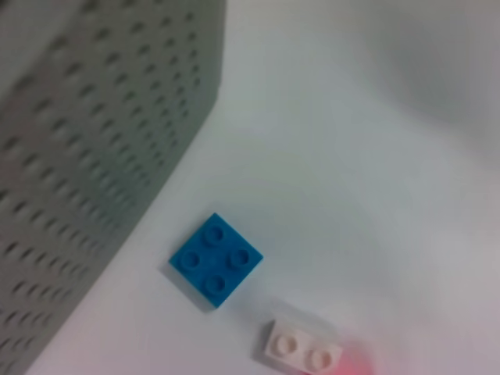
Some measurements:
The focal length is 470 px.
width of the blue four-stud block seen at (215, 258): 0.031 m
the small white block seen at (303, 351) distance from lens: 0.208 m
